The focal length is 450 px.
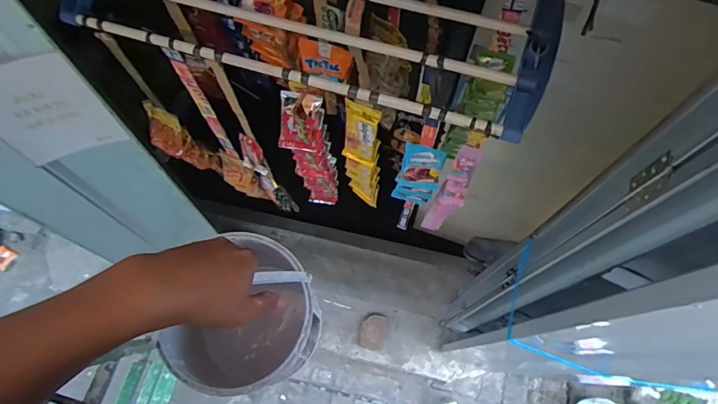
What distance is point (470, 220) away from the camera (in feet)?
6.908

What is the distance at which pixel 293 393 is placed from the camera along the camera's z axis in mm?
2245

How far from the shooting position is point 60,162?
3.589 ft

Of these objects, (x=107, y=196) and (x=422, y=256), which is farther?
(x=422, y=256)

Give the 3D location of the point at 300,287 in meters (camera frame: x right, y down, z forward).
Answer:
(-0.067, 0.098, 0.512)

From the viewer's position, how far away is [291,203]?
131.1 centimetres

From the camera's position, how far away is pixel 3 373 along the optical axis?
0.280 m

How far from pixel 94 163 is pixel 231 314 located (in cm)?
100.6

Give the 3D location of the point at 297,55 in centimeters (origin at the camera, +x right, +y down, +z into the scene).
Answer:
(-13.3, -31.3, 95.3)

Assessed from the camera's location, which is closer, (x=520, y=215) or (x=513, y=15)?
(x=513, y=15)

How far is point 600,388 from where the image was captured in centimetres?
209.7

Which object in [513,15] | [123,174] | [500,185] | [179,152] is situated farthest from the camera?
[500,185]

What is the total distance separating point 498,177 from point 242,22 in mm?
1207

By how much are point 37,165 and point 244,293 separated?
3.256ft

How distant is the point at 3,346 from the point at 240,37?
0.857 meters

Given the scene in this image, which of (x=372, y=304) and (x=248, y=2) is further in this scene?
(x=372, y=304)

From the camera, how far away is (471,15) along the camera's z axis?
2.359 feet

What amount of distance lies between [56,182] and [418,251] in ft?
5.480

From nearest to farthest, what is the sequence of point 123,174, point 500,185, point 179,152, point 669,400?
point 179,152
point 123,174
point 500,185
point 669,400

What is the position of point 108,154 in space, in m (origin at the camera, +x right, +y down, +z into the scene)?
(-0.630, -0.119, 1.123)

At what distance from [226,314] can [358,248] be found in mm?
2076

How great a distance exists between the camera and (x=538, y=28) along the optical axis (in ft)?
2.059

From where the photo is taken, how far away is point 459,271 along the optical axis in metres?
2.282
